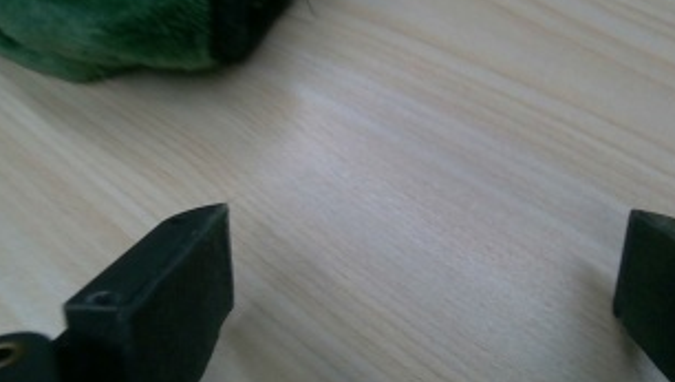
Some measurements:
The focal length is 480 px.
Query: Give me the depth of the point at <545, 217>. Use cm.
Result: 11.0 centimetres
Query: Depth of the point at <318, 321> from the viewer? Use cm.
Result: 10.5 centimetres
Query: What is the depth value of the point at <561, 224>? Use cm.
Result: 10.9 centimetres
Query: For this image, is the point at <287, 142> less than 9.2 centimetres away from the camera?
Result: no
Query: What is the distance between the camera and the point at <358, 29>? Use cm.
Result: 14.3 centimetres
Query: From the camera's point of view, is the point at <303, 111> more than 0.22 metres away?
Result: no
